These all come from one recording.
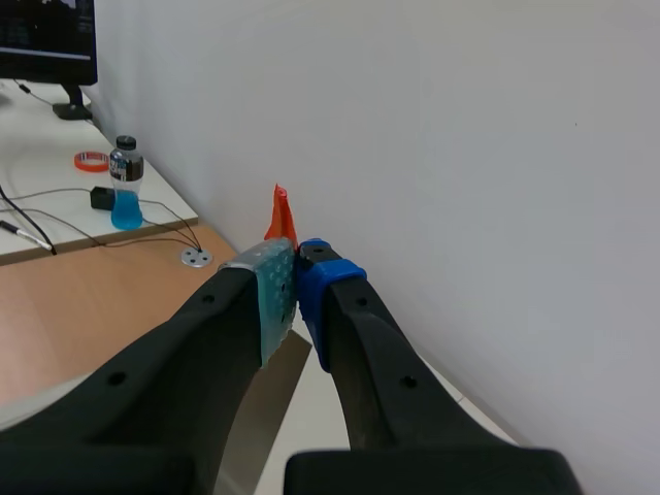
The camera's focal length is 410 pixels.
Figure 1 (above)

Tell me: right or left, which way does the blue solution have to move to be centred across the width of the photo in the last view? Right
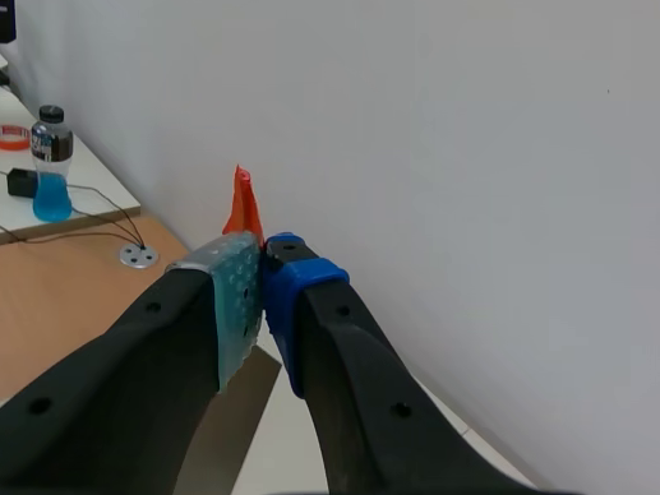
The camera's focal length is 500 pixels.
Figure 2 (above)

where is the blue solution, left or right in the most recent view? Left
